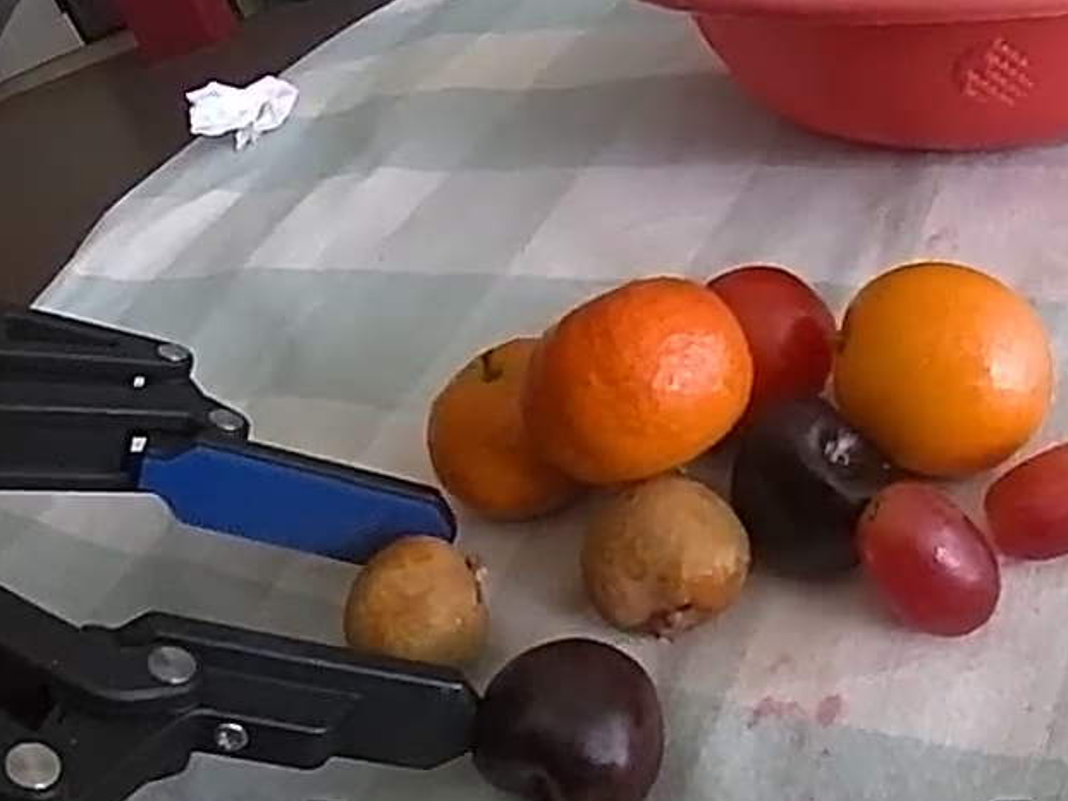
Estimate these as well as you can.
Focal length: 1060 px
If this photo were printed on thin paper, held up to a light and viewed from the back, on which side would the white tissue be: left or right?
right
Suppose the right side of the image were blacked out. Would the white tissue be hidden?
no
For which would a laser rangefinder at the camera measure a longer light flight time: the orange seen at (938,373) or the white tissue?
the white tissue
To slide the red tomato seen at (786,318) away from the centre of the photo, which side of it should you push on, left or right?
left
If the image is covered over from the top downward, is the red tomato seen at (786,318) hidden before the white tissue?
no
